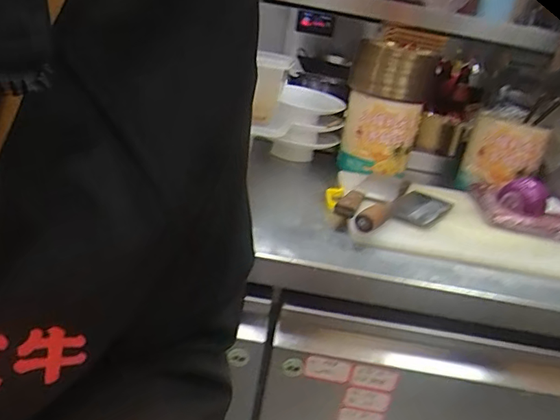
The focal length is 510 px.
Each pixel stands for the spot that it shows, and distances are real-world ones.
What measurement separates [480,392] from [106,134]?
101.6 cm

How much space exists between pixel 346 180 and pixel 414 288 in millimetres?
402

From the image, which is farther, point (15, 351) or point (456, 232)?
point (456, 232)

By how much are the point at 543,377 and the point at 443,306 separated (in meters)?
0.16

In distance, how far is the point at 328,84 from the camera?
1.34 meters

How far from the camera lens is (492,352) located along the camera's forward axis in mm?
643

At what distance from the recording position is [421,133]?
1.30 meters

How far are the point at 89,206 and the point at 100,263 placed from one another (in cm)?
2.2

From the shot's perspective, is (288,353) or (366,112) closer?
(288,353)

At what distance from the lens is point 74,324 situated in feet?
0.63

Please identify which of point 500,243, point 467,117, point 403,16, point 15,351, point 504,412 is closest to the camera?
point 15,351

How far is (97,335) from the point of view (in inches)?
7.82

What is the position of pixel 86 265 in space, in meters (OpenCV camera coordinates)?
(-0.074, 0.021, 0.193)

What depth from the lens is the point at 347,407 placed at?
2.331 ft

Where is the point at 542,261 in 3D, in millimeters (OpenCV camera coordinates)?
(369, 73, 710)

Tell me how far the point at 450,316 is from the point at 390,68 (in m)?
0.56

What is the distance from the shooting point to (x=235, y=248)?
0.32 metres

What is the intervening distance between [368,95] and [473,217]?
0.34 meters

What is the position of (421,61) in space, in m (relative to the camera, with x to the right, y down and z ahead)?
(0.290, -0.304, 1.034)

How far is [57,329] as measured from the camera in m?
0.19

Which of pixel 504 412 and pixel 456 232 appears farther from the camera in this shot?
pixel 504 412

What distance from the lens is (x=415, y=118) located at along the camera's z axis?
42.08 inches

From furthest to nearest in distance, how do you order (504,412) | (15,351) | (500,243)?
(504,412)
(500,243)
(15,351)
